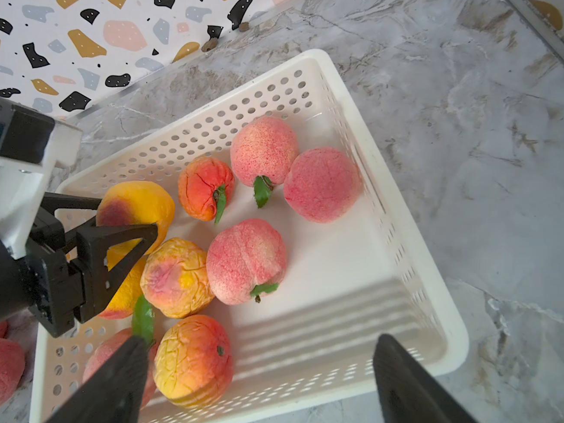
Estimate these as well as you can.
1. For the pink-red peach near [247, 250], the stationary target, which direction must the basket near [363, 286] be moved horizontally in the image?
Left
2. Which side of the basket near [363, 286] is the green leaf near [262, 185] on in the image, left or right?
Left
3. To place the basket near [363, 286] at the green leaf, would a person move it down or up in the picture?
Up
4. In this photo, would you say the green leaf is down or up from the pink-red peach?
Up
